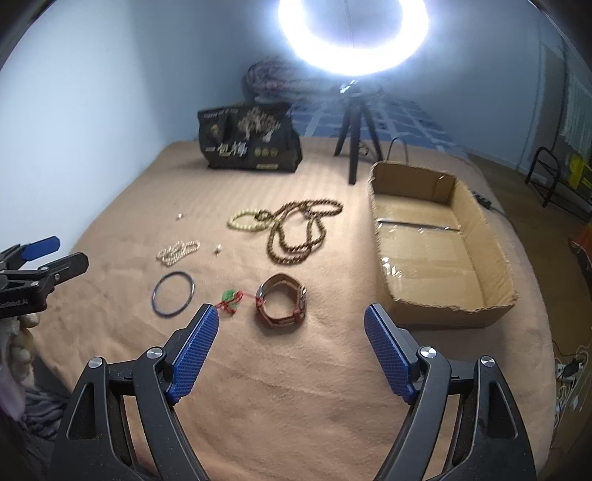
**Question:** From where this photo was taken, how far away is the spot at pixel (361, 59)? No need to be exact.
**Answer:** The camera is 11 in from the spot at pixel (361, 59).

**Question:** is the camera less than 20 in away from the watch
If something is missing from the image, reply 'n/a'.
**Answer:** Yep.

